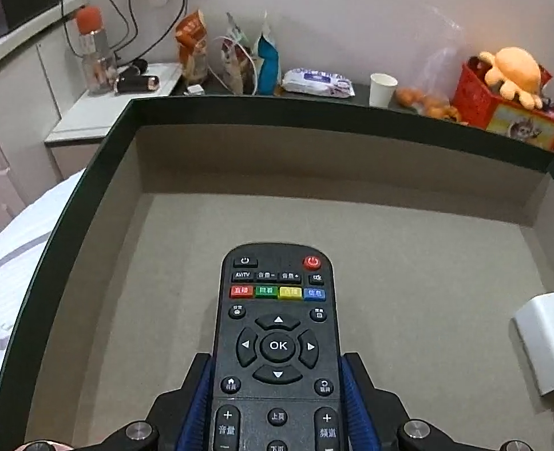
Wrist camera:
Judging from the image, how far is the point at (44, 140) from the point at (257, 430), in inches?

Best guess: 36.1 inches.

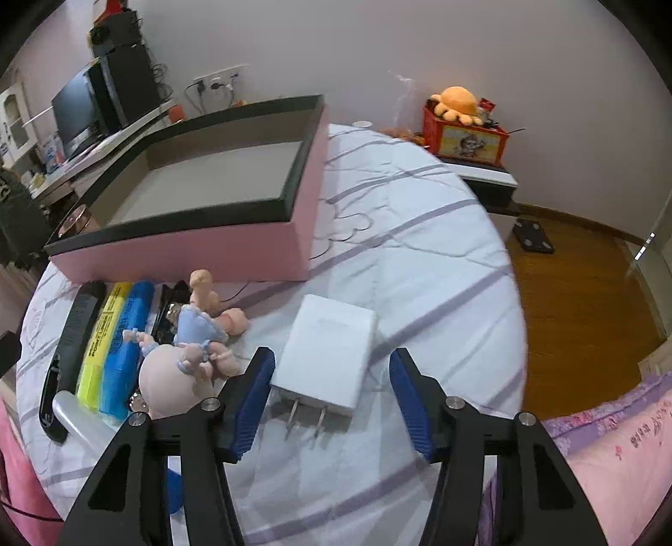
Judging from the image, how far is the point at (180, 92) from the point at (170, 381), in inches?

Best guess: 53.3 inches.

